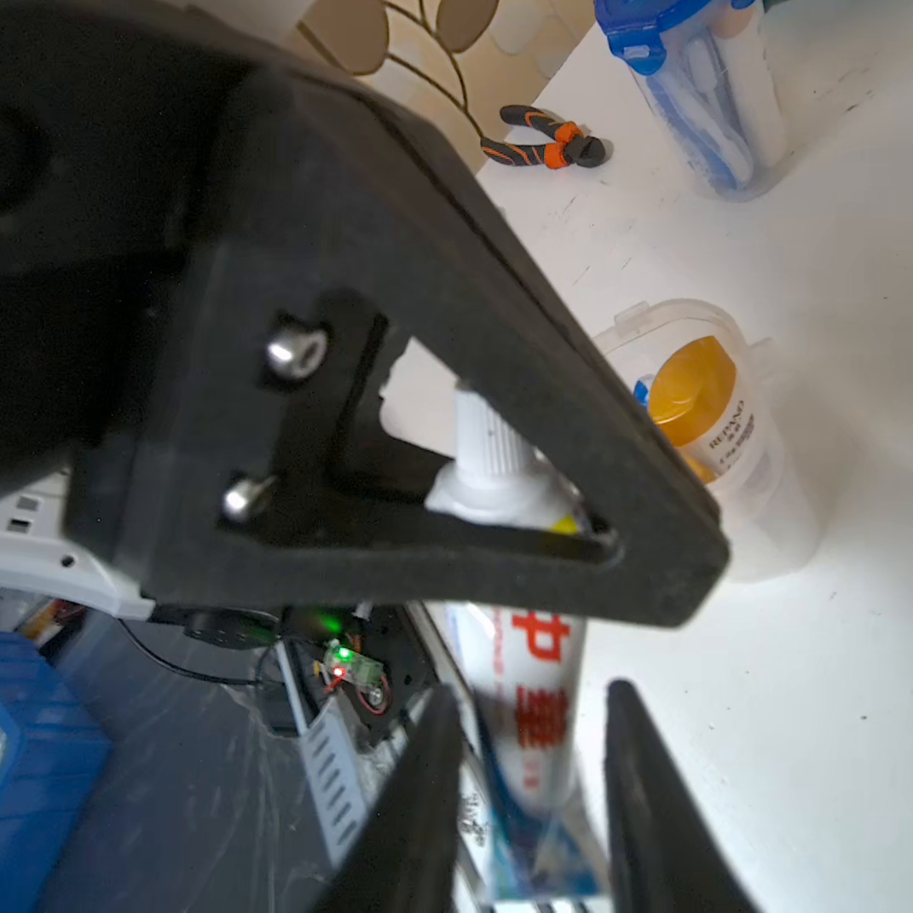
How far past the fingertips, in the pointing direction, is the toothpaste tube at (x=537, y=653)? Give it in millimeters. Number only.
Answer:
5
